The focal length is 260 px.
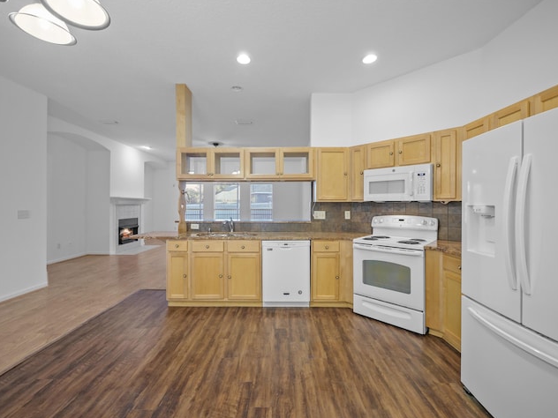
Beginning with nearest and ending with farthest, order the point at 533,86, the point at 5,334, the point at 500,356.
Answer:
the point at 500,356
the point at 533,86
the point at 5,334

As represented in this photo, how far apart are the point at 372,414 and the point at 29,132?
17.4 ft

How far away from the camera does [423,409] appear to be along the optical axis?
64.6 inches

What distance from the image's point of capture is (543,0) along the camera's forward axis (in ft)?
6.82

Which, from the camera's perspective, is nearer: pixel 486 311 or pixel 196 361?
pixel 486 311

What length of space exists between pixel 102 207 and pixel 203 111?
4.10 m

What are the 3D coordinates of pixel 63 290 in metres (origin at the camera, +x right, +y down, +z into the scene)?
(-3.25, 1.23, 3.90)

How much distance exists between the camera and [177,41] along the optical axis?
2625mm

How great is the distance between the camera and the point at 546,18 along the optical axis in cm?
206

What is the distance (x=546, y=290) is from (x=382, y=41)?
252 cm

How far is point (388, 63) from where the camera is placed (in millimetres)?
3030

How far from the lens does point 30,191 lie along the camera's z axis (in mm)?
3784

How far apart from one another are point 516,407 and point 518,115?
1996 millimetres

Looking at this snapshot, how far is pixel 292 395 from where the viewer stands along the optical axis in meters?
1.77

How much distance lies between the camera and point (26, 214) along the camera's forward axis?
12.2ft

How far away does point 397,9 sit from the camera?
2184 mm

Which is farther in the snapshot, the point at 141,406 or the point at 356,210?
the point at 356,210

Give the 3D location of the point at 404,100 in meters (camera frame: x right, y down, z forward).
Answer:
(1.60, -1.38, 3.29)

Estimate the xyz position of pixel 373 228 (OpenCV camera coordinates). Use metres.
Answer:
(1.29, 0.27, 3.55)

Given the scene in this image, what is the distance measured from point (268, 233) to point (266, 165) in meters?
0.98

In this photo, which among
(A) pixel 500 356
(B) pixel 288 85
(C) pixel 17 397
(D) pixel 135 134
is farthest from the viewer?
(D) pixel 135 134

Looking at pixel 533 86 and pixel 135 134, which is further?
pixel 135 134

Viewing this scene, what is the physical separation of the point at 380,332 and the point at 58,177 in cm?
721
